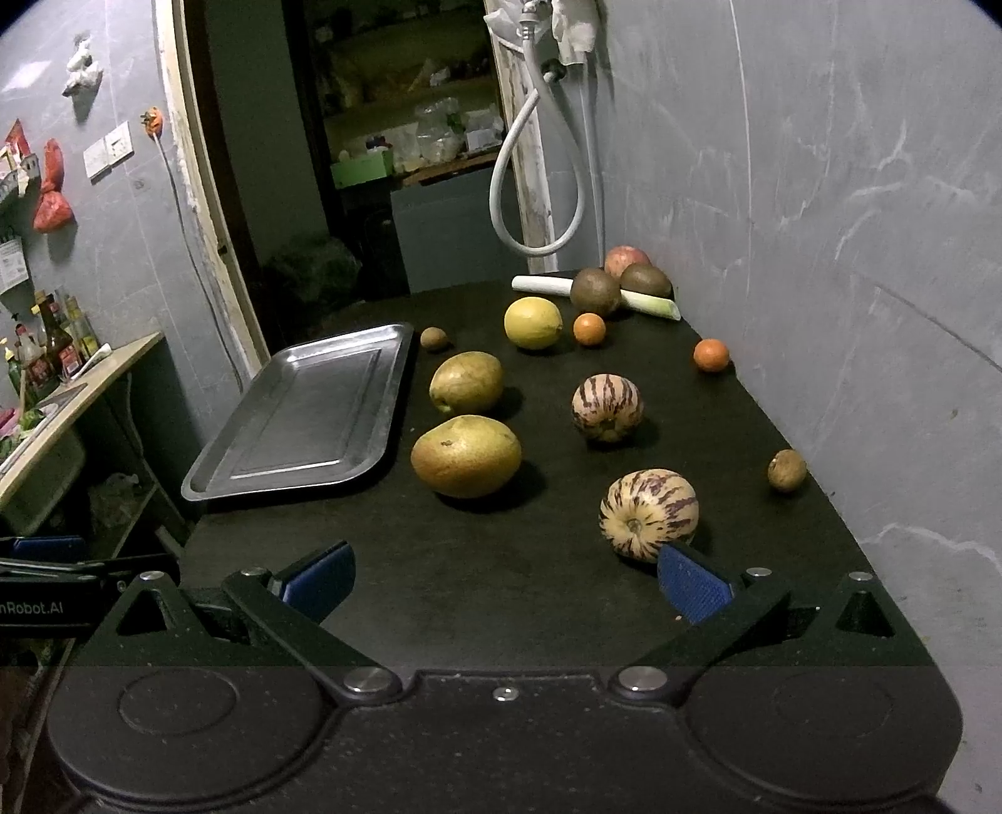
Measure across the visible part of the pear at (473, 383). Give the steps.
Physical span ≈ 5.9 cm
Opposite edges: (430, 383), (503, 383)
Span in the image = 503 − 430 = 73 px
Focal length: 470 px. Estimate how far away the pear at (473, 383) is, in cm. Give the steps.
Depth = focal length × physical span ÷ span in the image = 470 × 5.9 ÷ 73 = 38.0 cm
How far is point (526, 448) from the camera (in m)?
0.354
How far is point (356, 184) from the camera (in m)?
1.823
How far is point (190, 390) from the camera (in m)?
1.044
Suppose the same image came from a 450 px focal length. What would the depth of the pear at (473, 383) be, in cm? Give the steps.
Depth = focal length × physical span ÷ span in the image = 450 × 5.9 ÷ 73 = 36.4 cm
